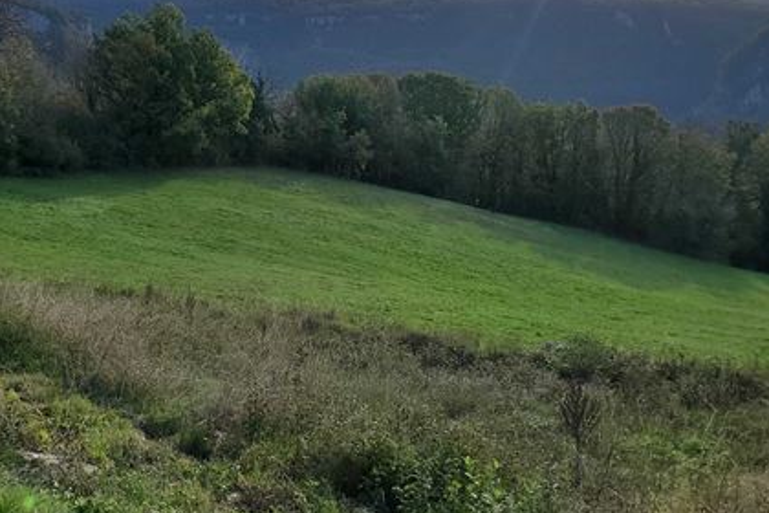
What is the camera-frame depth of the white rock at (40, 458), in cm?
763.7
